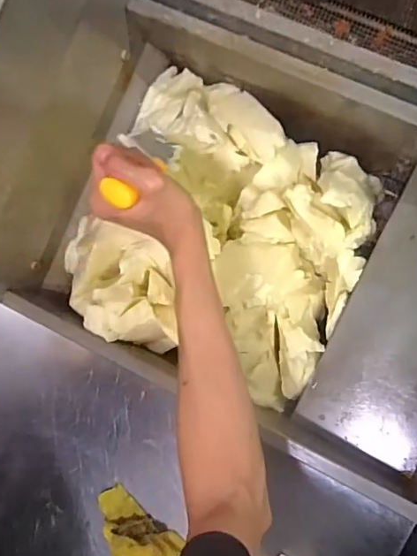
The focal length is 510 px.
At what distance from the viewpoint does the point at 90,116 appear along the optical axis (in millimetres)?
679

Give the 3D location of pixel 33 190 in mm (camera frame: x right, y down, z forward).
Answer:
(-192, -93, 603)

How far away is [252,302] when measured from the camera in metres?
0.633

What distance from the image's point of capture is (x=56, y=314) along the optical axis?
2.077 feet

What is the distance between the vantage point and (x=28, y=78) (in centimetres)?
51.9

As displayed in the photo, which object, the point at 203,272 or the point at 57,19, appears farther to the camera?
the point at 57,19

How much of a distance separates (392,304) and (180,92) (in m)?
0.395

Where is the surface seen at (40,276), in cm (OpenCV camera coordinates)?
(-22.1, 0.1, 70.2)

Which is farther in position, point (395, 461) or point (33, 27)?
point (395, 461)

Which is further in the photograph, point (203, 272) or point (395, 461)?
point (395, 461)

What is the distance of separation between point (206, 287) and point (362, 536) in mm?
343

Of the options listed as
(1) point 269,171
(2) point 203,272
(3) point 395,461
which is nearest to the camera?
(2) point 203,272

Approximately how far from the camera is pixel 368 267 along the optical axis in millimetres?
627

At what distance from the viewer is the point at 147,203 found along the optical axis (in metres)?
0.467

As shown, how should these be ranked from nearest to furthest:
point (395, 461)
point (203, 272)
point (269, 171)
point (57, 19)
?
1. point (203, 272)
2. point (57, 19)
3. point (395, 461)
4. point (269, 171)

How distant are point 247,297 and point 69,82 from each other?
0.305 m

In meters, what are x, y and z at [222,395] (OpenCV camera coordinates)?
(0.012, 0.101, 0.425)

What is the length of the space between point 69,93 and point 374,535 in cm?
59.9

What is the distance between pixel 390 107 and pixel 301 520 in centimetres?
47.4

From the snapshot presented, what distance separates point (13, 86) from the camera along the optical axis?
502mm

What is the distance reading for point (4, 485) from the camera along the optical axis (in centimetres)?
66.5

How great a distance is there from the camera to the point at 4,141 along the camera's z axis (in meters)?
0.515

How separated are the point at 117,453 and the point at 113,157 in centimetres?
36.0
